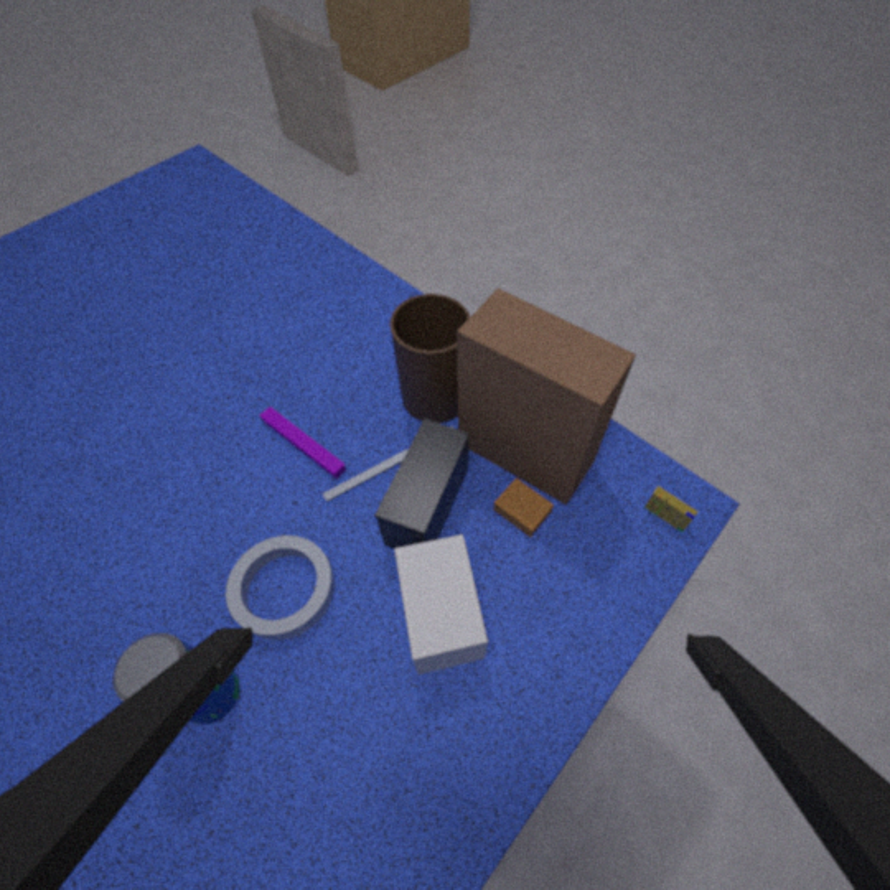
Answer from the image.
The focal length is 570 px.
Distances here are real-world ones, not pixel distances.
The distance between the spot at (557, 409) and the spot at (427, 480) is 15cm.
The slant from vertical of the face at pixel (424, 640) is 90°.
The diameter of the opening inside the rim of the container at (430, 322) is 8cm.
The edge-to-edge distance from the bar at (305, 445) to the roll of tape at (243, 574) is 9cm.
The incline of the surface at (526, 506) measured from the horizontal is 0°.
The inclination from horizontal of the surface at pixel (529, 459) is 90°.
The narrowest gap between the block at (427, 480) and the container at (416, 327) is 5cm.
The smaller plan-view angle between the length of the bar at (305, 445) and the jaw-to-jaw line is 37°.
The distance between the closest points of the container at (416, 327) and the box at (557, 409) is 2cm.
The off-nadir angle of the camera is 32°.
